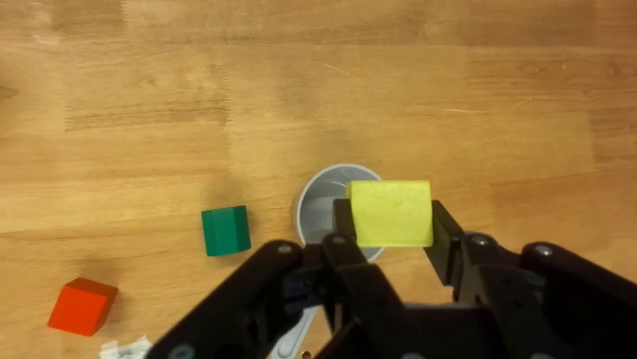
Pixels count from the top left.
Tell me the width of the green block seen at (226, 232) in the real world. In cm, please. about 3.6 cm
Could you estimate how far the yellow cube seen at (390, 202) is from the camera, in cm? about 16.0 cm
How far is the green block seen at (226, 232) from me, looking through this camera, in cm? about 30.0 cm
